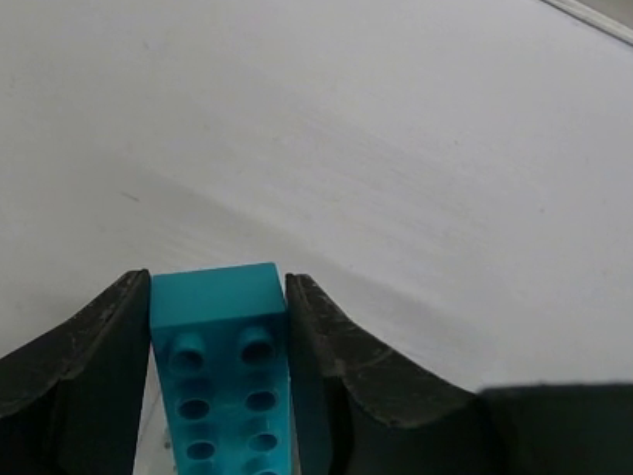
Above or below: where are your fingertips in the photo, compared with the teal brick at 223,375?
above

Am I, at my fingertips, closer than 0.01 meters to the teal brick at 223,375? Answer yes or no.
no

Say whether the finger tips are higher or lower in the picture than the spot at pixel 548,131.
lower

